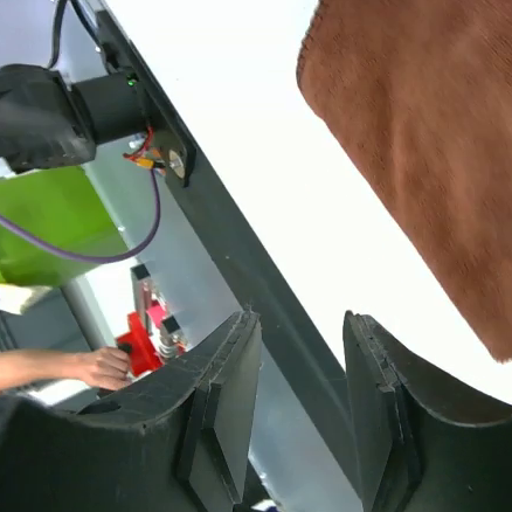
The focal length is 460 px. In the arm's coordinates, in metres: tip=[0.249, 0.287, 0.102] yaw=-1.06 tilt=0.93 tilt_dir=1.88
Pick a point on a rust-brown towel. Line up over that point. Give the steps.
Rust-brown towel: pixel (449, 92)
Spot straight below the gripper: (437, 234)
Error right in the image ≈ -0.011 m (measured parallel to the ground, though from here the point appears right of the landing spot)
Error up in the image ≈ 0.053 m
Image right, in the arm's axes = (cos(yaw), sin(yaw)) = (cos(-1.06), sin(-1.06)) = (0.489, -0.872)
Image up, in the arm's axes = (-sin(yaw), cos(yaw)) = (0.872, 0.489)
Move = error right × image right + error up × image up = -0.011 × (0.489, -0.872) + 0.053 × (0.872, 0.489) = (0.041, 0.036) m
Goal = tip + move = (0.249, 0.287) + (0.041, 0.036) = (0.290, 0.323) m
Distance to move = √(0.041² + 0.036²) = 0.055 m
Already lined up (within 0.02 m)? 0.055 ≥ 0.02, so no
